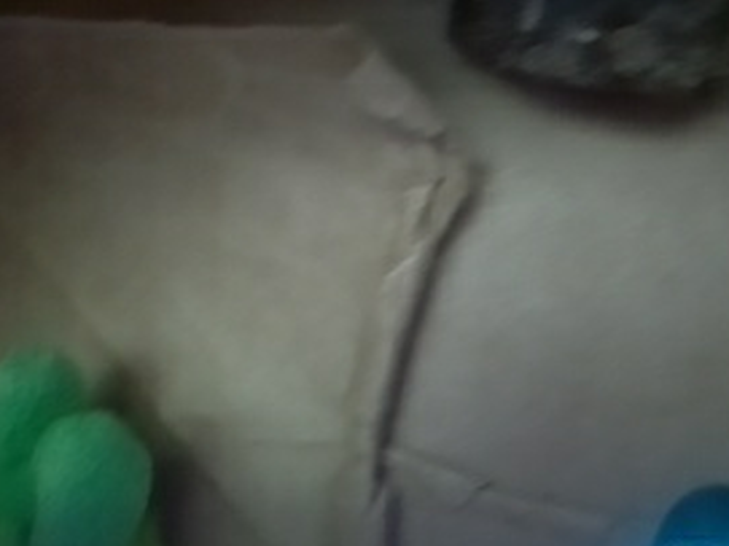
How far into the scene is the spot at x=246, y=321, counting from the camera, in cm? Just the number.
11.2
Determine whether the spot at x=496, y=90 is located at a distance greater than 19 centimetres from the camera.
no
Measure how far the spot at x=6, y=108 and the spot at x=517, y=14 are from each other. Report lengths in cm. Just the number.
6.9
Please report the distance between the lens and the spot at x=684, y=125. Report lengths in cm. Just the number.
10.5
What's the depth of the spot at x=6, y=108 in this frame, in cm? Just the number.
11.6
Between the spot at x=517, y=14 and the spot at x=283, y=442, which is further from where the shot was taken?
spot at x=283, y=442
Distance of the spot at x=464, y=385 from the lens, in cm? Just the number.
10.9
